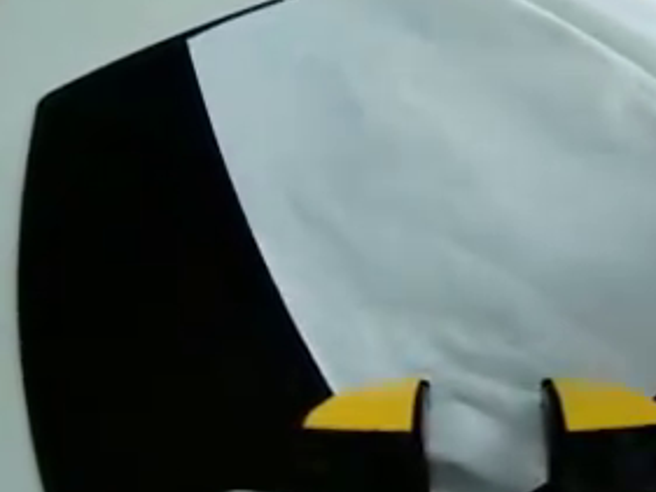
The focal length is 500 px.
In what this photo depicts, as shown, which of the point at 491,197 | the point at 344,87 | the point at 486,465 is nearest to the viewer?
the point at 486,465

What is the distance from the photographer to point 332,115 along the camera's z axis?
0.682 ft

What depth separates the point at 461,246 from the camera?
0.154 metres

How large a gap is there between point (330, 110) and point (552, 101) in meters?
0.097

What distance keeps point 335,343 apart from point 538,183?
0.296ft

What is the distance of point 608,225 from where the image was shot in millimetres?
144

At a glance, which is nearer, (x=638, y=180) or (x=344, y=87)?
(x=638, y=180)

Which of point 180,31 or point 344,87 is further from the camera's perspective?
point 180,31

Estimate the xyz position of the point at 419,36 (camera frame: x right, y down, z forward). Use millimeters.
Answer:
(44, -108, 235)

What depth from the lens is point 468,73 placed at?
0.208 meters

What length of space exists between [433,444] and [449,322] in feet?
0.122

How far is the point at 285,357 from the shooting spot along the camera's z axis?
14.5cm

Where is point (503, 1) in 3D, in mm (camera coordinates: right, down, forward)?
(93, -137, 238)

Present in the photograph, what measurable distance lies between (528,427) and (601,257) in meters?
0.062

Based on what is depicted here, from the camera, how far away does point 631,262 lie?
13.4 cm

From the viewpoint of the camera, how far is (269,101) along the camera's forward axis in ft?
0.735

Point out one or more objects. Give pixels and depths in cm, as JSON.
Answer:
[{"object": "sheet", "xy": [479, 444], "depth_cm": 11.6}]

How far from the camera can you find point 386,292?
0.150 m
